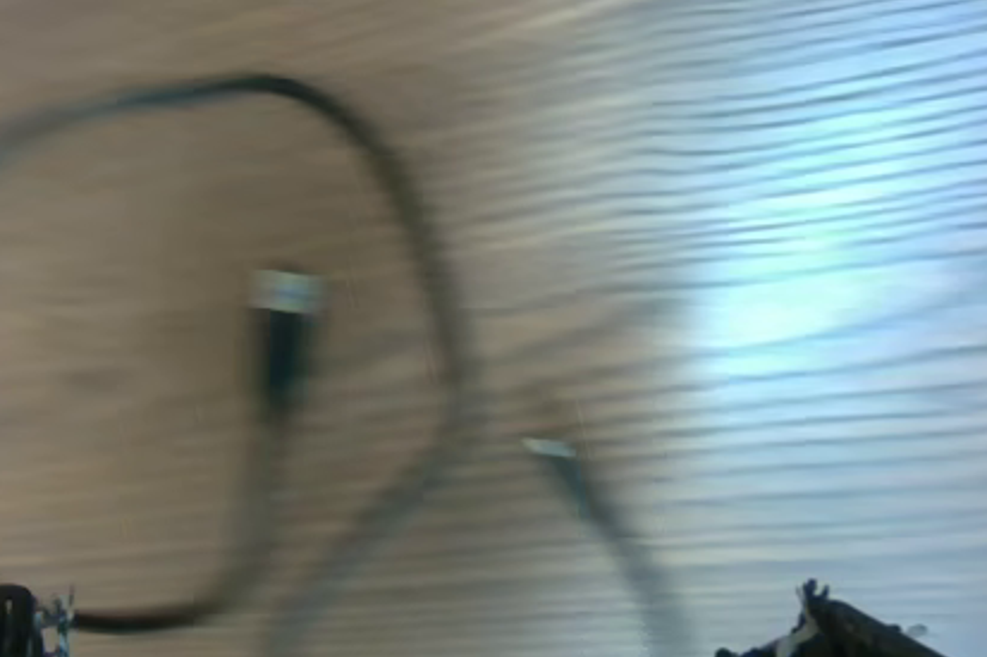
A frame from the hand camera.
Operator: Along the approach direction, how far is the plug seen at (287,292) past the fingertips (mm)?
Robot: 161 mm.
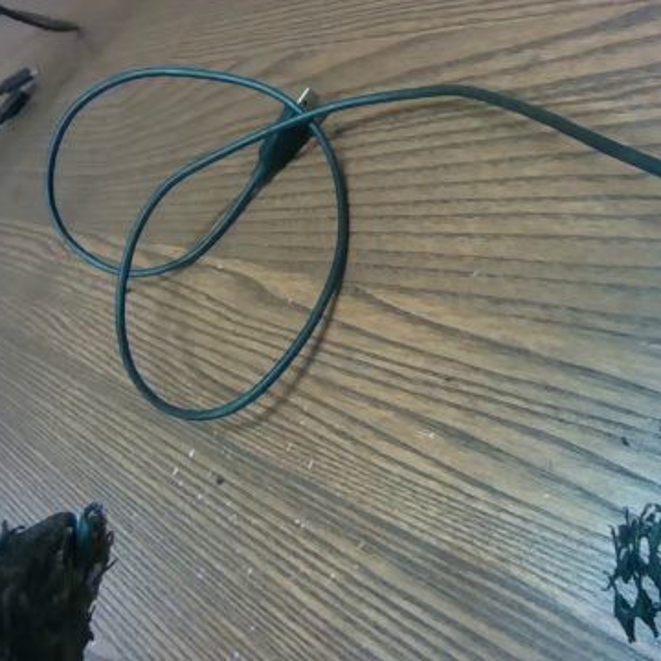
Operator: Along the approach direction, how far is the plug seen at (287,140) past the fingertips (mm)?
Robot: 214 mm.
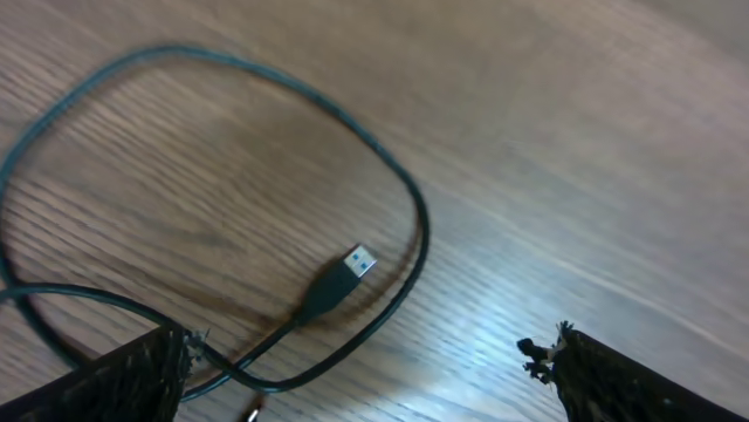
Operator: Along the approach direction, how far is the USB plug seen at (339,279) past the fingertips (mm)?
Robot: 90 mm.
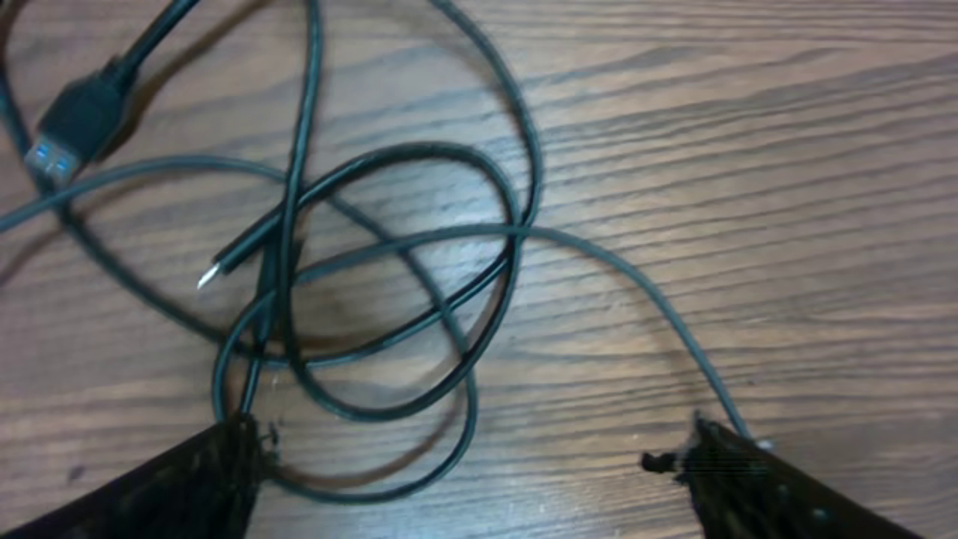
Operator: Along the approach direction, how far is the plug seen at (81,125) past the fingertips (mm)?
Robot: 87 mm.
